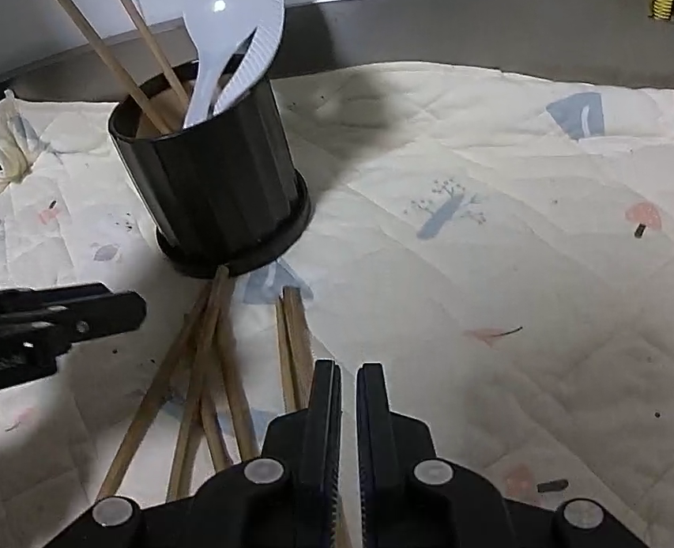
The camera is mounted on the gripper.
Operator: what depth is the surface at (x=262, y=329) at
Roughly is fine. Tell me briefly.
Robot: The distance between the lens and the surface at (x=262, y=329) is 28 centimeters.
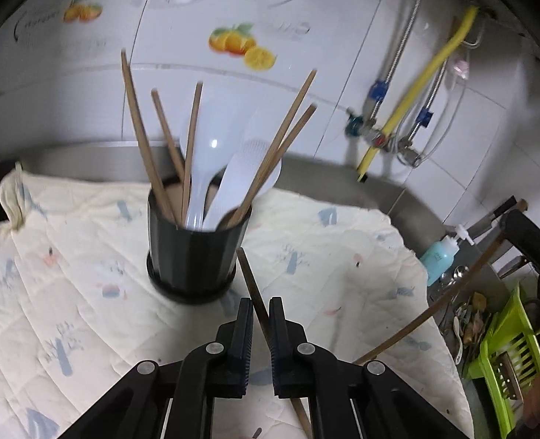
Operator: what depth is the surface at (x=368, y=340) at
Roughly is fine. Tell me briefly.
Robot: The distance between the lens and the surface at (x=368, y=340) is 26 centimeters.
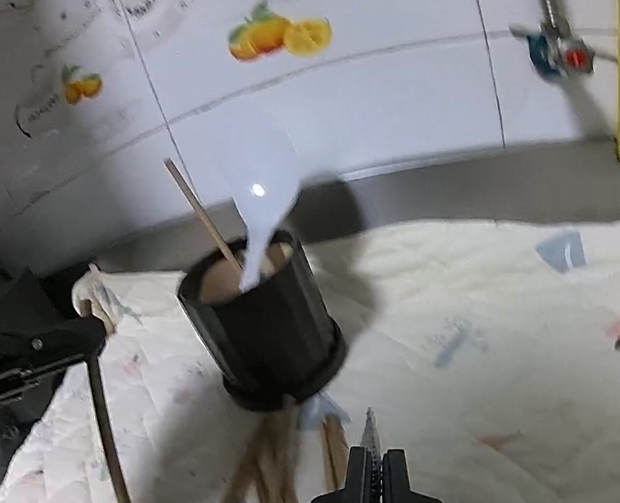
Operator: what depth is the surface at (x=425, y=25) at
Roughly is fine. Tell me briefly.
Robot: The distance between the lens and the surface at (x=425, y=25) is 33 centimeters.
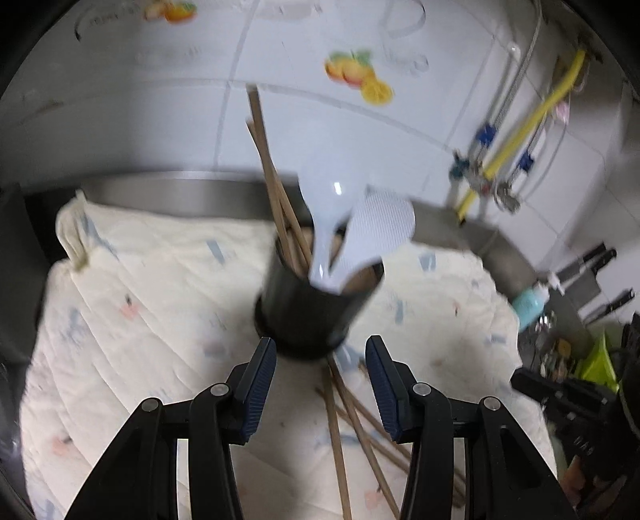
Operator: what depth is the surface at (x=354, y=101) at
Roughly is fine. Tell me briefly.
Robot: The distance between the lens and the surface at (x=354, y=101) is 25 centimeters.
